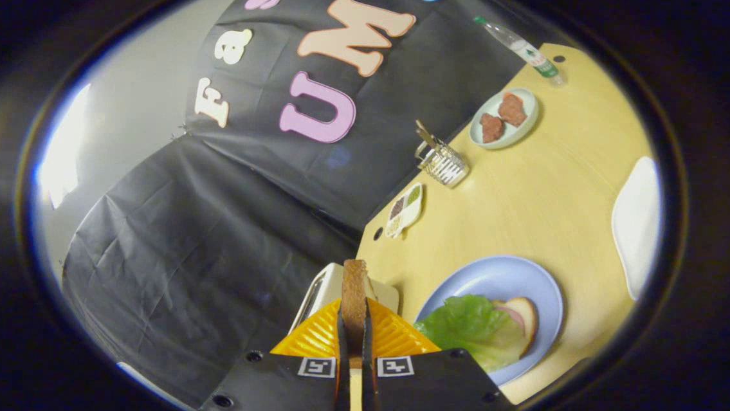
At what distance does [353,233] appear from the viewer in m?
1.054

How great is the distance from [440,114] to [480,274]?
25.75 inches

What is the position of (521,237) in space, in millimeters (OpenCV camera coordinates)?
(218, 45, 230)

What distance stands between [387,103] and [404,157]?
25.3cm

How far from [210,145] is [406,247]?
1.207 meters

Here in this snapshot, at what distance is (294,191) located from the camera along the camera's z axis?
3.277 feet

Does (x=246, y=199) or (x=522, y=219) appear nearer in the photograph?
(x=522, y=219)

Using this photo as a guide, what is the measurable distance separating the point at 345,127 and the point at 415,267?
653 mm

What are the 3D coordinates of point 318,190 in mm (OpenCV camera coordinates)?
(-225, -88, 1009)

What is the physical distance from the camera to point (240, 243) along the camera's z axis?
743mm

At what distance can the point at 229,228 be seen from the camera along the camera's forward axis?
29.69 inches

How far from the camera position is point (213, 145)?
93.9 centimetres

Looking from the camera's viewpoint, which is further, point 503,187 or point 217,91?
point 217,91

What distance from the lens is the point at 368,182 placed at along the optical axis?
93.1cm

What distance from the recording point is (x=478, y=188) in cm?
39.1

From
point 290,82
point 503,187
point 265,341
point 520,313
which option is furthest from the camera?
point 290,82

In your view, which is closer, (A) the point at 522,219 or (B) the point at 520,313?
(B) the point at 520,313

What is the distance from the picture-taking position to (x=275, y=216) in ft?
2.924

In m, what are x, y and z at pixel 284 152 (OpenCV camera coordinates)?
(-0.381, -0.299, 0.932)

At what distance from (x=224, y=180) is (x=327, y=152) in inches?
21.39

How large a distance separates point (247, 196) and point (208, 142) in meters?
0.535

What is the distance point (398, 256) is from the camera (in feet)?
1.704

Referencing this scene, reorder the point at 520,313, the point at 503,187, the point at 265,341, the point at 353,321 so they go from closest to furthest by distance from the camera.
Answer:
1. the point at 353,321
2. the point at 520,313
3. the point at 503,187
4. the point at 265,341
